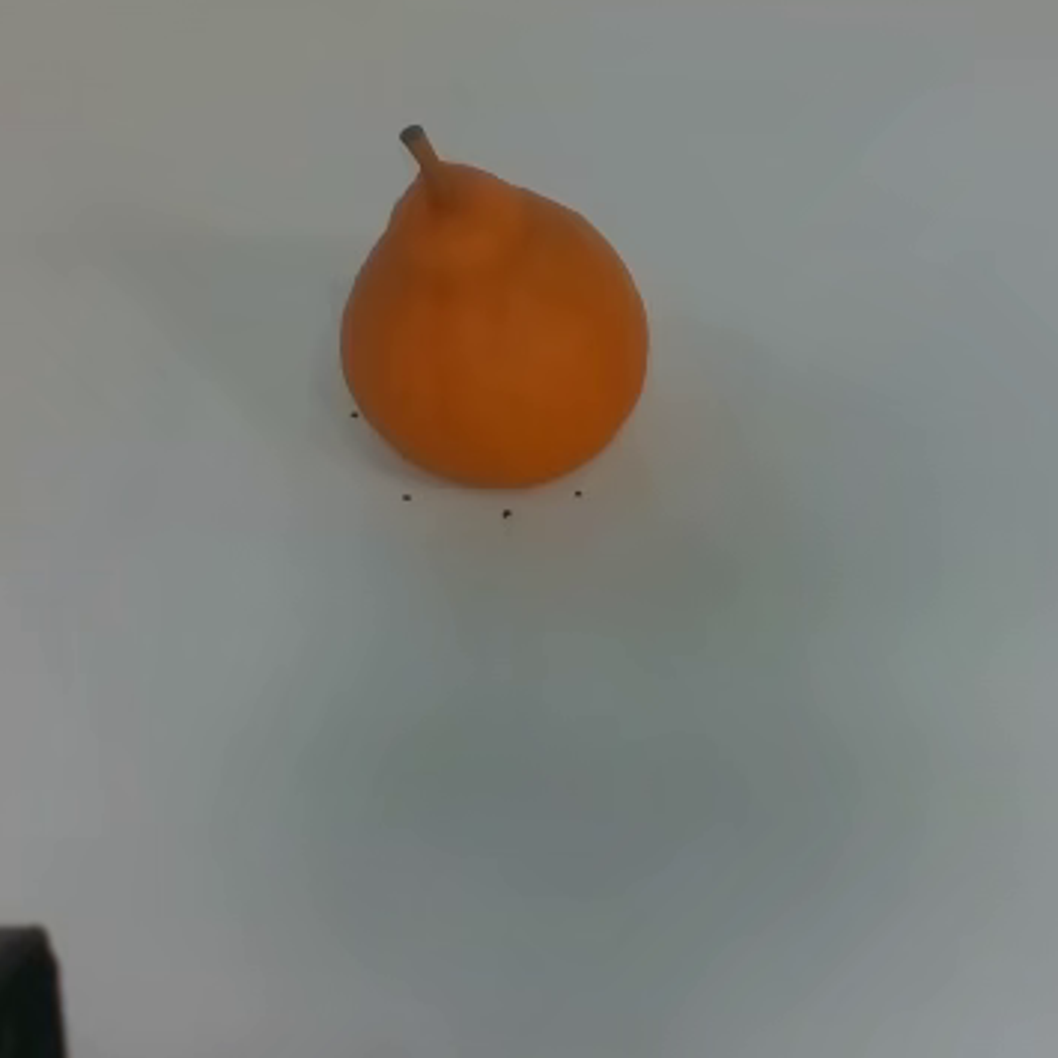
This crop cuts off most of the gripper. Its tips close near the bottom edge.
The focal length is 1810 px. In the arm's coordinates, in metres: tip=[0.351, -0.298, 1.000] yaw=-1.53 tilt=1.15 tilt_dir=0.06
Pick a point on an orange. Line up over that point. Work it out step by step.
Orange: pixel (496, 329)
Going straight down, the gripper lands: below the picture
Offset right in the picture: about -0.026 m
Offset up in the picture: about 0.294 m
Picture right, in the arm's axes = (cos(yaw), sin(yaw)) = (cos(-1.53), sin(-1.53)) = (0.041, -0.999)
Picture up, in the arm's axes = (-sin(yaw), cos(yaw)) = (0.999, 0.041)
Move = offset right * picture right + offset up * picture up = -0.026 * (0.041, -0.999) + 0.294 * (0.999, 0.041) = (0.293, 0.038) m
Goal = tip + move = (0.351, -0.298) + (0.293, 0.038) = (0.644, -0.260) m
Distance to move = sqrt(0.293^2 + 0.038^2) = 0.295 m
Lined up before the move (within 0.02 m)? 0.295 >= 0.02, so no
